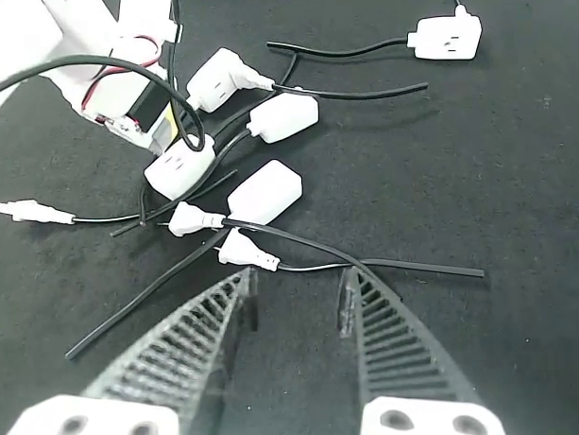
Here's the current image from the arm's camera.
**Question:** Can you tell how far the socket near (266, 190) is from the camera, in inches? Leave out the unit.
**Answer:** 11.5

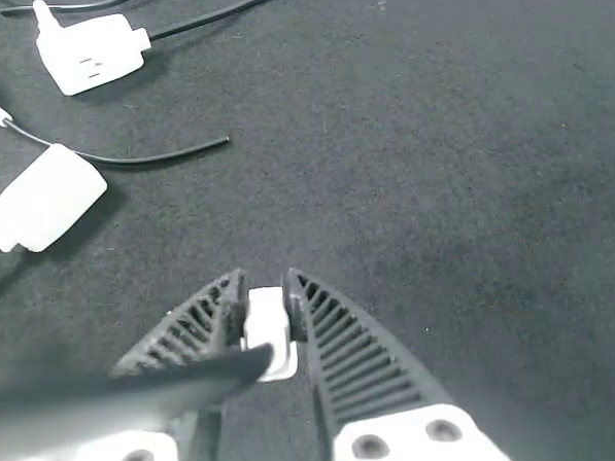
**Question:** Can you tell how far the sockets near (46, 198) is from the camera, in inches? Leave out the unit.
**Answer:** 8.6

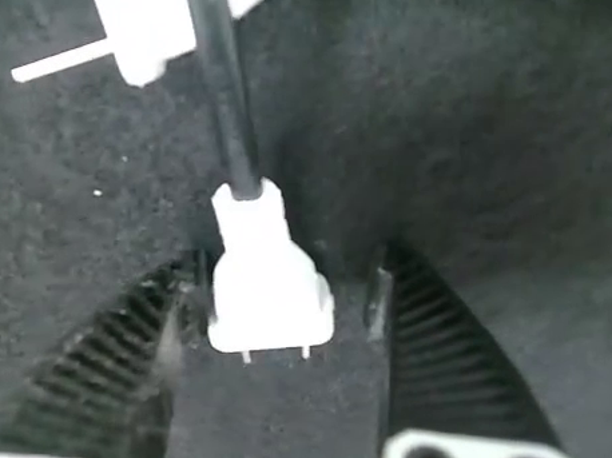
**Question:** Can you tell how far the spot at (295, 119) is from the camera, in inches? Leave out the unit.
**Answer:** 3.9

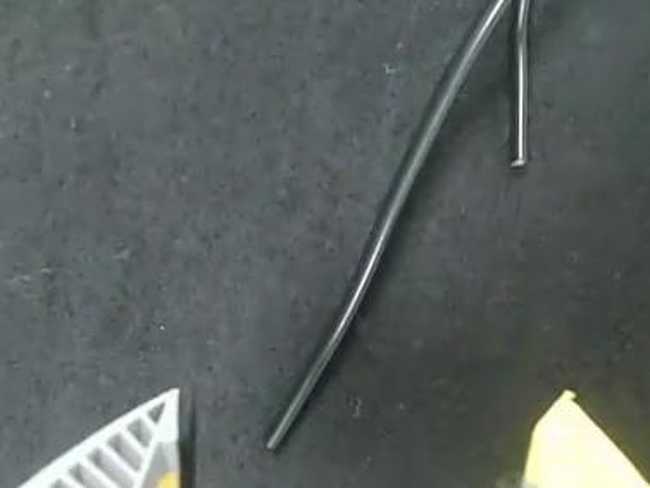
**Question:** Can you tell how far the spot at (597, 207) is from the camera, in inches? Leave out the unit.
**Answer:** 7.4

